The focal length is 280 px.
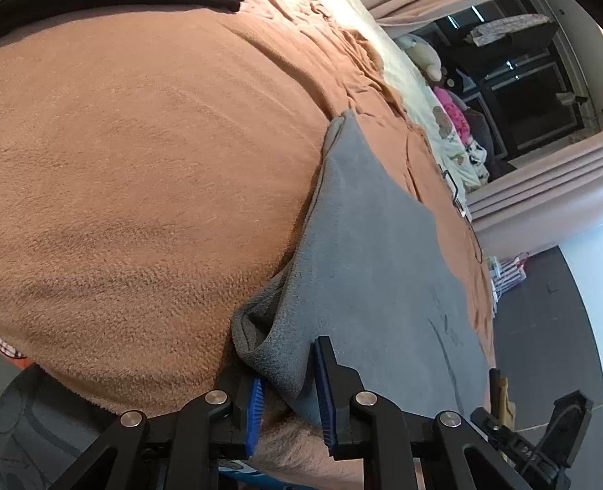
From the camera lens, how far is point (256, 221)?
149mm

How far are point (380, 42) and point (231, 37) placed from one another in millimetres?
971

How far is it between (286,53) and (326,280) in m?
0.337

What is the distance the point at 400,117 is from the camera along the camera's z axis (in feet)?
2.201

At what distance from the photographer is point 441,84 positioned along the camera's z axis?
1.599m

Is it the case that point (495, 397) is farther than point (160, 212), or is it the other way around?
point (495, 397)

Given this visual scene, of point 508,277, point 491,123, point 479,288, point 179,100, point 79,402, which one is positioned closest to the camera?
point 79,402

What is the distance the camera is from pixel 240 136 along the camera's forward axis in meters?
0.168

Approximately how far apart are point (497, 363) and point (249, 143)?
202.2cm

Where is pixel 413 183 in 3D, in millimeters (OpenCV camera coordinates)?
(251, -142, 582)

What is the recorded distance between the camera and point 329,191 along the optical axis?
197mm

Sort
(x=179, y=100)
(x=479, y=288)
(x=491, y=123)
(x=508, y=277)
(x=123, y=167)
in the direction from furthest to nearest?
(x=491, y=123) > (x=508, y=277) > (x=479, y=288) > (x=179, y=100) > (x=123, y=167)

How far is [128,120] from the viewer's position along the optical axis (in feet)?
0.350

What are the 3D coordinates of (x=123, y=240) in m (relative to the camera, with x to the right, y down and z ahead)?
(-0.067, -0.003, 0.090)

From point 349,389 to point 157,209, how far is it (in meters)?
0.102

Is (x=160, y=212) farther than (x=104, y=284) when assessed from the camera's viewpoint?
Yes

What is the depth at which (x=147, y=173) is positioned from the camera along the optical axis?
0.107 metres

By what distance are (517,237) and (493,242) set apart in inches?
8.21

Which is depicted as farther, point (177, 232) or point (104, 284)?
point (177, 232)

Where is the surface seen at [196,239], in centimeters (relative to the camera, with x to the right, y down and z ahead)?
(-4.6, -0.3, 11.6)

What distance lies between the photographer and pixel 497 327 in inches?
62.71

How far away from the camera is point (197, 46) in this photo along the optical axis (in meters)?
0.173

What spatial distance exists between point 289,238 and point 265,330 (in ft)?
0.211
